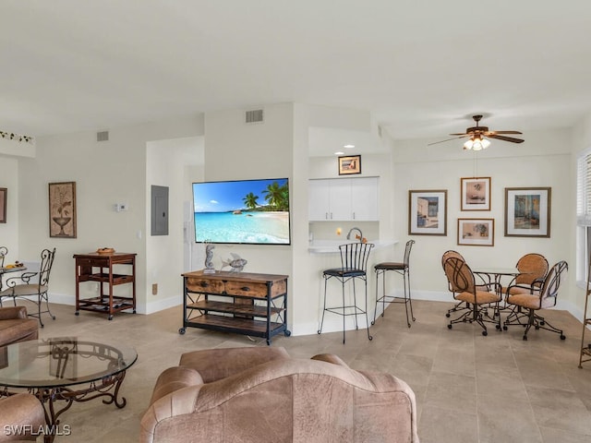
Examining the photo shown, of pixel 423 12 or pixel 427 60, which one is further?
pixel 427 60

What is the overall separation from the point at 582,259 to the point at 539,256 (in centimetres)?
51

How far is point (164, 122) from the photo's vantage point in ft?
18.7

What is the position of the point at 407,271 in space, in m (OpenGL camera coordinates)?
(1.75, -0.78, -6.47)

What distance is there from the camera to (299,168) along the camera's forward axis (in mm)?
4840

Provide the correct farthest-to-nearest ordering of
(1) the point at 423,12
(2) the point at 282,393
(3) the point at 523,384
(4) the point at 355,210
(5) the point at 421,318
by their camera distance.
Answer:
1. (4) the point at 355,210
2. (5) the point at 421,318
3. (3) the point at 523,384
4. (1) the point at 423,12
5. (2) the point at 282,393

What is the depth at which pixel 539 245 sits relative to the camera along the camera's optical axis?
6293 mm

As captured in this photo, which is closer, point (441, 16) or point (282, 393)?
point (282, 393)

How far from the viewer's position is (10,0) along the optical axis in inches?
100

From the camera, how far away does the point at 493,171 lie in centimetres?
654

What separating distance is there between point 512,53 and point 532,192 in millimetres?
3599

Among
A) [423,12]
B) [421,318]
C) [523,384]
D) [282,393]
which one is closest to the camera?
[282,393]

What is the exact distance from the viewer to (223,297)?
534 centimetres

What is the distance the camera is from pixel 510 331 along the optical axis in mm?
4992

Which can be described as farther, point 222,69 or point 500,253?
point 500,253

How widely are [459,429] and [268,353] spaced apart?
1.40 metres

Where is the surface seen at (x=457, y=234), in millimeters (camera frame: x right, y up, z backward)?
(2629, -217, -6738)

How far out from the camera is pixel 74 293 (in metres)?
6.45

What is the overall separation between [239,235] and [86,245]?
9.51 ft

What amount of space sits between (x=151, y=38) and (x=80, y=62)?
0.91 m

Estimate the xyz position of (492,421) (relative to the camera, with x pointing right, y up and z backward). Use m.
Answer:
(1.32, -1.34, -2.78)

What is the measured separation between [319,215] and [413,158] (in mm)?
1871

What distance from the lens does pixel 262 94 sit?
4.49 metres
